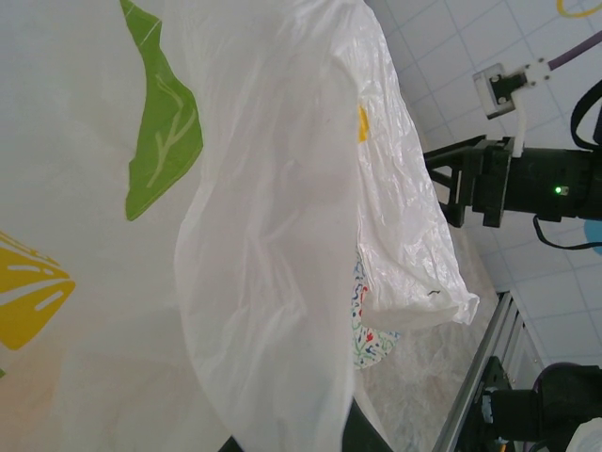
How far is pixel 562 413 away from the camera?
0.419 meters

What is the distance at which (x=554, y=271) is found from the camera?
68.6 centimetres

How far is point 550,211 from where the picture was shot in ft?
0.985

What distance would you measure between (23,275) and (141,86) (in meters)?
0.168

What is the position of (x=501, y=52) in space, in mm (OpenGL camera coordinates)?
(351, 305, -634)

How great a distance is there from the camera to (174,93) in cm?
31.0

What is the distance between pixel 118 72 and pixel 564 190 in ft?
1.182

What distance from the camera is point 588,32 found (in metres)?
0.567

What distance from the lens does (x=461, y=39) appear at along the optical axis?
0.664 metres

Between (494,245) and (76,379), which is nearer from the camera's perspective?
(76,379)

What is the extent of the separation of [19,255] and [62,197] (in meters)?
0.043

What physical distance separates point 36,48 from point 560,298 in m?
0.849

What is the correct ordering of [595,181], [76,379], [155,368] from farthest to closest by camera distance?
[595,181]
[155,368]
[76,379]

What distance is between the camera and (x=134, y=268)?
24.2cm

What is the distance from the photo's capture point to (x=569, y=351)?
712 mm

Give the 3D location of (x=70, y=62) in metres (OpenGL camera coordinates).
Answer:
(-0.161, 0.116, -0.256)

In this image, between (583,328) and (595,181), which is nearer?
(595,181)
